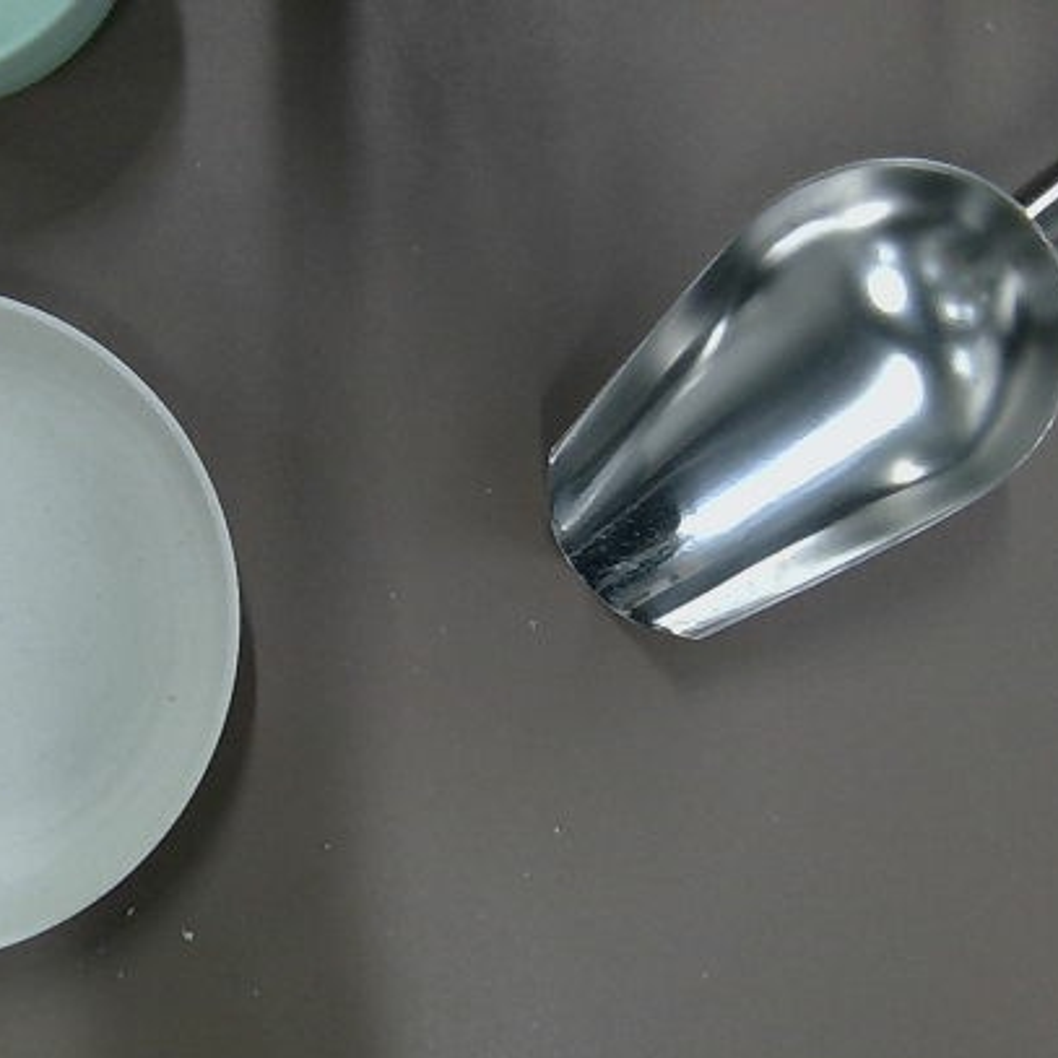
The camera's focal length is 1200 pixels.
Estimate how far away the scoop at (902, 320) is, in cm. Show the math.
Real size ≈ 9.8 cm
Opposite edges: (829, 173), (987, 490)
Size in pixels = √((987 - 829)² + (490 - 173)²) = 354 px
Distance = focal length · real size / size in pixels = 1200 · 9.8 / 354 = 33.2 cm
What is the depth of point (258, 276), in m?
0.376
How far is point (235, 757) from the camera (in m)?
0.375
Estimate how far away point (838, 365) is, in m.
0.341
